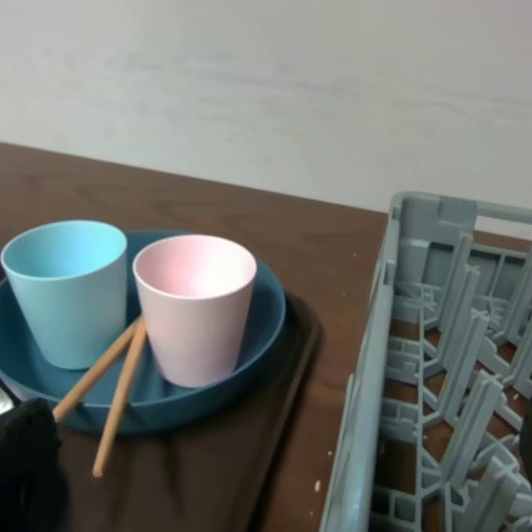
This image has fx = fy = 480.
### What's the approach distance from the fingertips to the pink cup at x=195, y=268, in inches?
8.8 in

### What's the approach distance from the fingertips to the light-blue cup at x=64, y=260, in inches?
9.1 in

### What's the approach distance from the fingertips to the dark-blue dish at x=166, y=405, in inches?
5.4 in

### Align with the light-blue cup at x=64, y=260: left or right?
left

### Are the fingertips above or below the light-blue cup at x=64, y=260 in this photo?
below

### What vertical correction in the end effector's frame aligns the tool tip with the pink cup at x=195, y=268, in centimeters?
6.7 cm down

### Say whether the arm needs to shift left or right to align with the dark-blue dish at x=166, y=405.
left

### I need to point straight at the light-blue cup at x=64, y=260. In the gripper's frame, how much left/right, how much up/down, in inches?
5.9 in left, 2.5 in down

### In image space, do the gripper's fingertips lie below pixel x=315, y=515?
no

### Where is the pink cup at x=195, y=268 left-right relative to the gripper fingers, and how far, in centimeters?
5.7 cm left

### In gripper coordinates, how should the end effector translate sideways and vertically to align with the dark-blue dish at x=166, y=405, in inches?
2.5 in left, 4.4 in down

